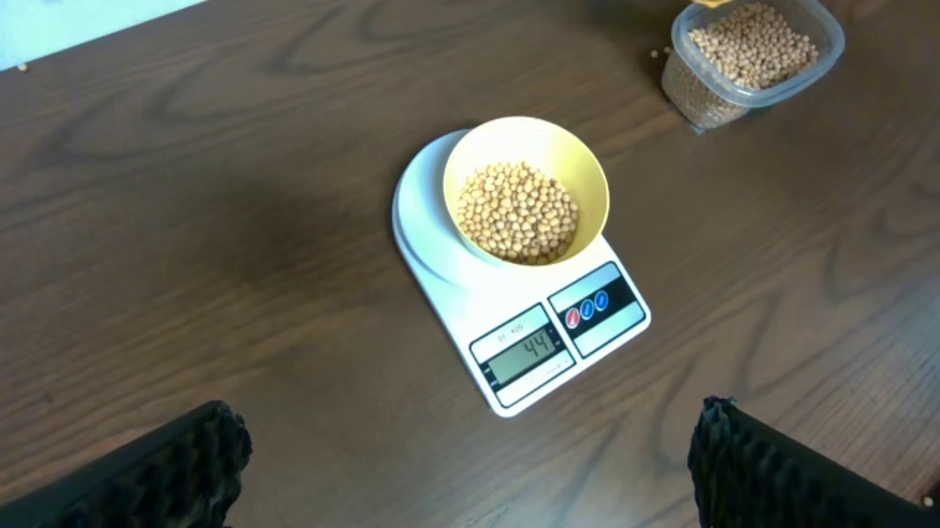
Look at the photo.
Tool tip moves 20 centimetres along its heading. Still short of the bowl located at (526, 162) afterwards? (yes/no)
yes
What's the sideways correction so the jaws line up with the bowl located at (526, 162), in centimeters? Leave out the unit. Positive means right.
4.4
